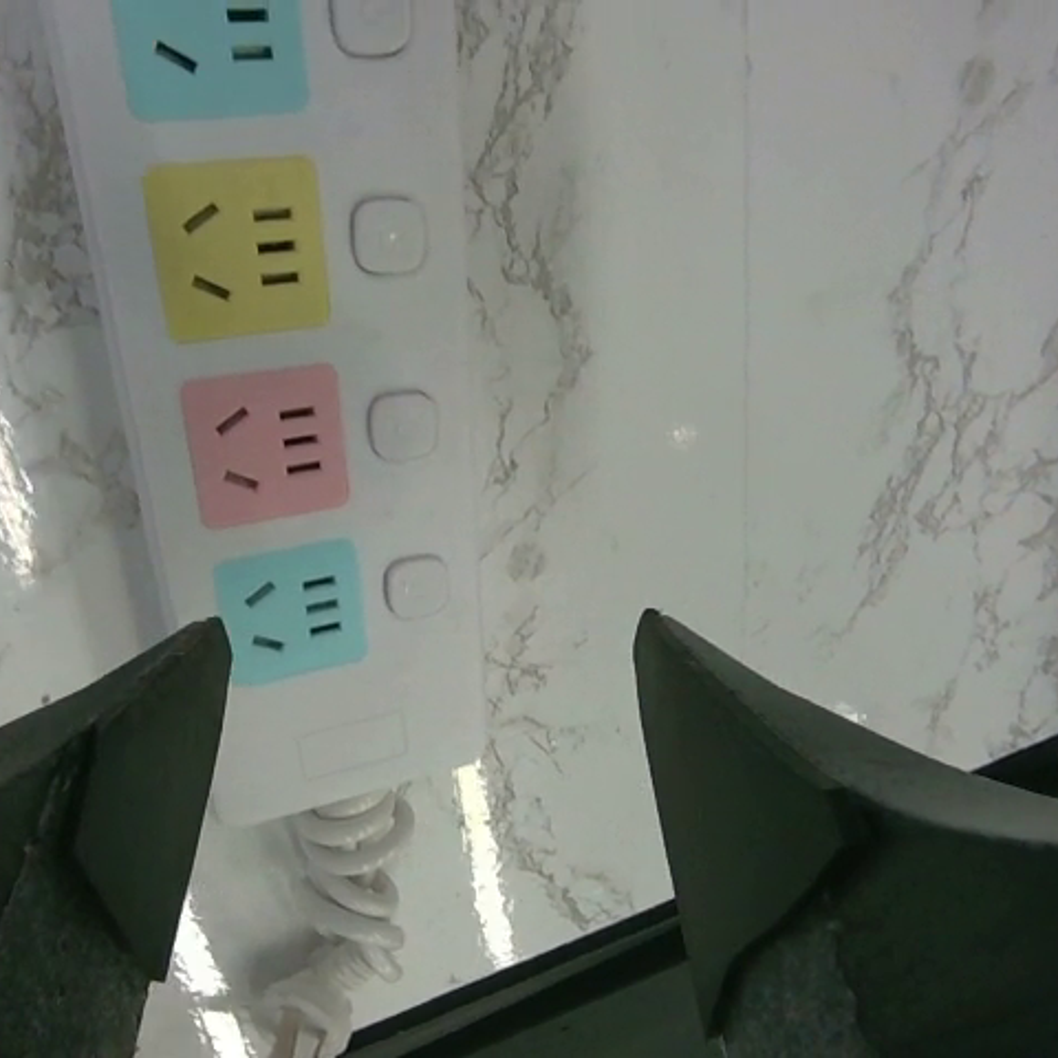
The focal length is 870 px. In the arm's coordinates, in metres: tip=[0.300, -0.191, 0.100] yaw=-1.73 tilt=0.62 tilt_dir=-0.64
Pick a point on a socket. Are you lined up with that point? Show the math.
Socket: at (289, 605)
Where the gripper would land if lowered straight down: (348, 529)
Gap right in the picture ≈ -0.014 m
Gap up in the picture ≈ -0.018 m
Picture right, in the arm's axes = (cos(yaw), sin(yaw)) = (cos(-1.73), sin(-1.73)) = (-0.159, -0.987)
Picture up, in the arm's axes = (-sin(yaw), cos(yaw)) = (0.987, -0.159)
Move = gap right × picture right + gap up × picture up = -0.014 × (-0.159, -0.987) + (-0.018) × (0.987, -0.159) = (-0.016, 0.017) m
Target = tip + move = (0.300, -0.191) + (-0.016, 0.017) = (0.284, -0.174) m
Length of the move = √((-0.016)² + 0.017²) = 0.023 m
Lined up (within 0.02 m)? 0.023 ≥ 0.02, so no
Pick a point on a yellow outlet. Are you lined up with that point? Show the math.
Yellow outlet: at (236, 225)
Where the gripper would land if lowered straight down: (348, 529)
Gap right in the picture ≈ -0.021 m
Gap up in the picture ≈ 0.069 m
Picture right, in the arm's axes = (cos(yaw), sin(yaw)) = (cos(-1.73), sin(-1.73)) = (-0.159, -0.987)
Picture up, in the arm's axes = (-sin(yaw), cos(yaw)) = (0.987, -0.159)
Move = gap right × picture right + gap up × picture up = -0.021 × (-0.159, -0.987) + 0.069 × (0.987, -0.159) = (0.071, 0.010) m
Target = tip + move = (0.300, -0.191) + (0.071, 0.010) = (0.371, -0.181) m
Length of the move = √(0.071² + 0.010²) = 0.072 m
Lined up (within 0.02 m)? 0.072 ≥ 0.02, so no
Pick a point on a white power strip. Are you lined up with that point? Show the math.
White power strip: at (265, 144)
Where the gripper would land if lowered straight down: (348, 529)
Gap right in the picture ≈ -0.014 m
Gap up in the picture ≈ 0.084 m
Picture right, in the arm's axes = (cos(yaw), sin(yaw)) = (cos(-1.73), sin(-1.73)) = (-0.159, -0.987)
Picture up, in the arm's axes = (-sin(yaw), cos(yaw)) = (0.987, -0.159)
Move = gap right × picture right + gap up × picture up = -0.014 × (-0.159, -0.987) + 0.084 × (0.987, -0.159) = (0.085, 0.000) m
Target = tip + move = (0.300, -0.191) + (0.085, 0.000) = (0.385, -0.191) m
Length of the move = √(0.085² + 0.000²) = 0.085 m
Lined up (within 0.02 m)? 0.085 ≥ 0.02, so no
